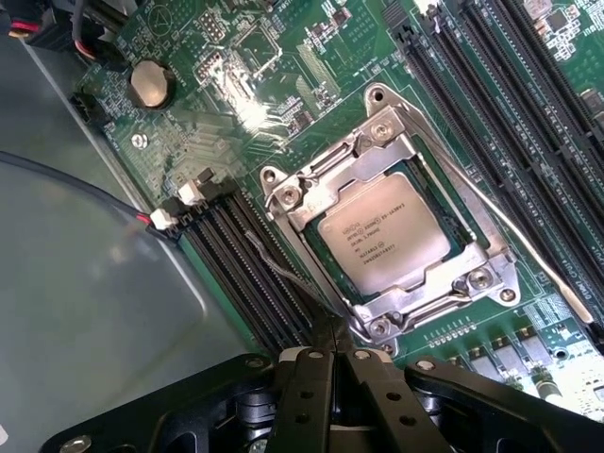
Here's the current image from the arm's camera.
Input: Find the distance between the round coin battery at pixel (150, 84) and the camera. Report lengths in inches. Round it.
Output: The round coin battery at pixel (150, 84) sits about 7 inches away.
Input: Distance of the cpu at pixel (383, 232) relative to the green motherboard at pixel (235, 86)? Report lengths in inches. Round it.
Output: Estimated: 4 inches.
